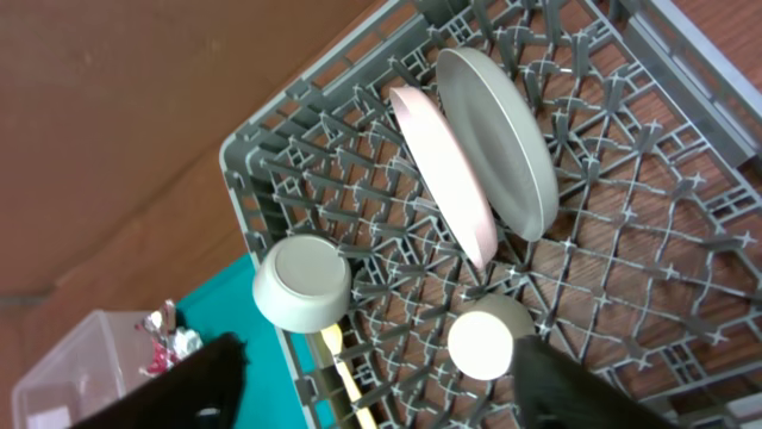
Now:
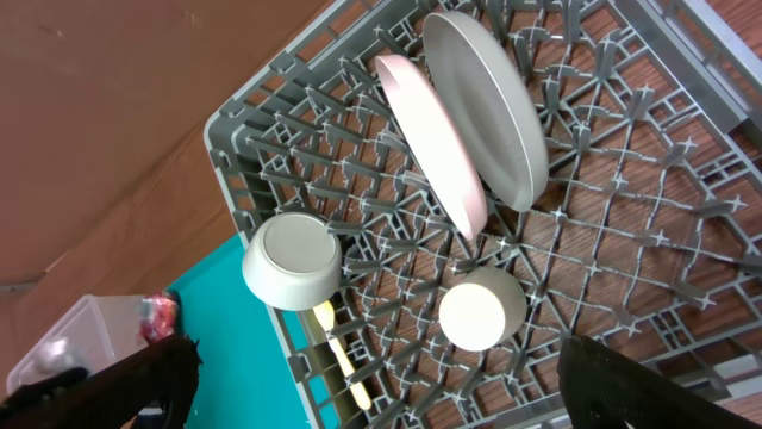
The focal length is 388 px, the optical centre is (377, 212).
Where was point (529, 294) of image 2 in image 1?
[538, 324]
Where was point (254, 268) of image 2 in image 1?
[264, 289]
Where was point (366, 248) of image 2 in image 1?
[375, 272]
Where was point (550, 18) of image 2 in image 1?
[559, 52]
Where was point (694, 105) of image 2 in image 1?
[702, 139]
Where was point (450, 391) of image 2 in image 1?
[457, 419]
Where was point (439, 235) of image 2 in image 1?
[448, 261]
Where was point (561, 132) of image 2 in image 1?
[570, 163]
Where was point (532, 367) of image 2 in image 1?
hidden
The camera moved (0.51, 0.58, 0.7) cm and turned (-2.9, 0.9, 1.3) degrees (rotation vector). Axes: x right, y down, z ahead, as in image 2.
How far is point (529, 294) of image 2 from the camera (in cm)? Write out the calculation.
Match in image 1: (538, 324)
Lens distortion: small
With the camera's turn undone = (538, 324) rotated by (2.9, -0.9, -1.3) degrees = (531, 299)
Disparity in y = 299 - 294 = 5 px, too small to triangulate
Depth by eye ≈ 39.7 cm
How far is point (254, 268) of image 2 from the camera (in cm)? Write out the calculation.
Match in image 1: (264, 289)
Lens distortion: small
With the camera's turn undone = (264, 289) rotated by (2.9, -0.9, -1.3) degrees = (260, 272)
Disparity in x = 260 - 254 = 6 px, too small to triangulate
Depth by eye ≈ 41.8 cm
